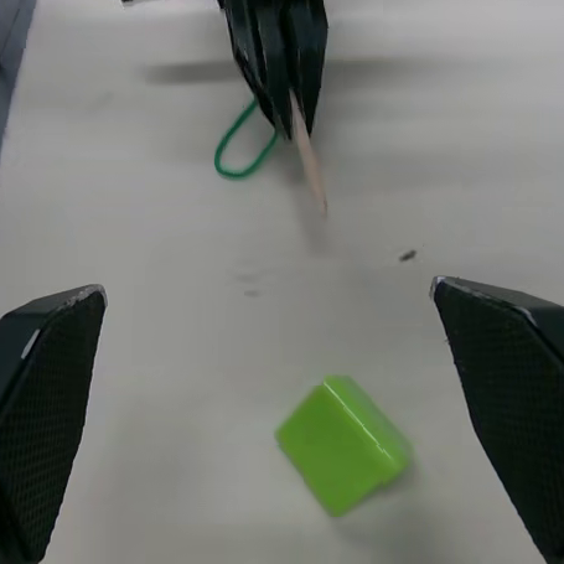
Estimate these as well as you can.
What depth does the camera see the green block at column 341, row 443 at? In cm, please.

That's 12.9 cm.

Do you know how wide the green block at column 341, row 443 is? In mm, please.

Maybe 29 mm.

